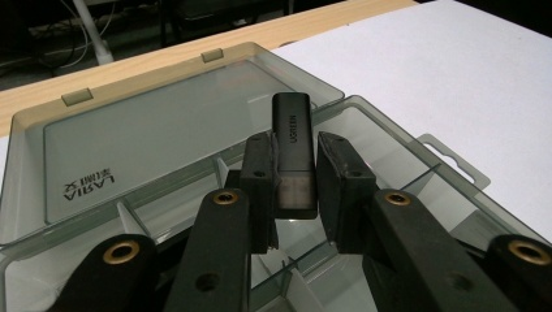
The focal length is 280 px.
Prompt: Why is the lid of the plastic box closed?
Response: The lid is not closed; it is open.

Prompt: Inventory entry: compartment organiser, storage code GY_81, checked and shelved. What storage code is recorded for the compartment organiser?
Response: GY_81

Prompt: distance the spot at [34, 277] and the black USB stick located at [294, 152]
Round it.
Response: About 5 inches.

Prompt: is the spot at [34, 277] behind the black USB stick located at [294, 152] depth-wise
Write 1 for yes and 0 for no.
Response: 1

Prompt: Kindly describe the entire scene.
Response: Two black gripper fingers with brass-coloured fittings extend from the bottom of the view, with a small dark stick-shaped device between their tips. Beneath them lies an open, clear plastic box divided into compartments, resting on a white surface. A wooden edge and a dark background with cables are visible beyond it.

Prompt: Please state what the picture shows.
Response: The picture shows a black gripper with a small black device between its jaws, above an open, transparent compartment box.

